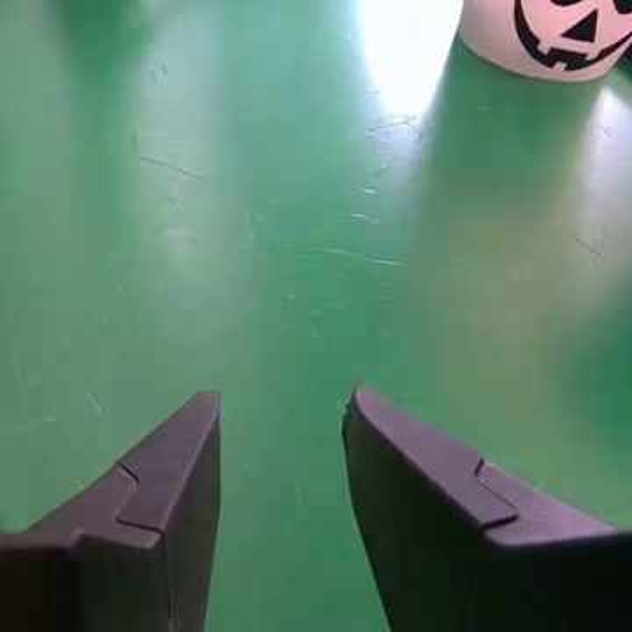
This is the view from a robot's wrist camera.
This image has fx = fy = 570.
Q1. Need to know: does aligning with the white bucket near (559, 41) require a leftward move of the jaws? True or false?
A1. false

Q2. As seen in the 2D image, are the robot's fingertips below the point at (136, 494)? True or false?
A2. false

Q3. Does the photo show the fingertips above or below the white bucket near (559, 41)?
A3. below

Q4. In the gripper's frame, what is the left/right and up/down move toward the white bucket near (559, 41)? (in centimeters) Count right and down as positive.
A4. (19.4, -9.4)

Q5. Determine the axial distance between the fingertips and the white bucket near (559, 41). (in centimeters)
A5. 30.2

